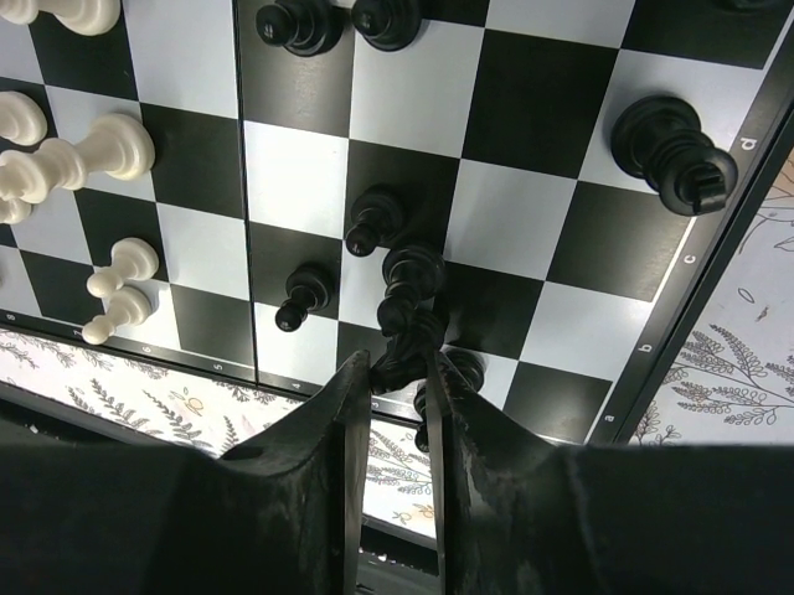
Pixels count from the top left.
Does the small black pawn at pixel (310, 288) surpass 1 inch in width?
no
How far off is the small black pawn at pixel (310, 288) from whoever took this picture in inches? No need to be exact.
around 6 inches
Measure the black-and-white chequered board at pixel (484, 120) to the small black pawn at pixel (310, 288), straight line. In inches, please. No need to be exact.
around 3 inches
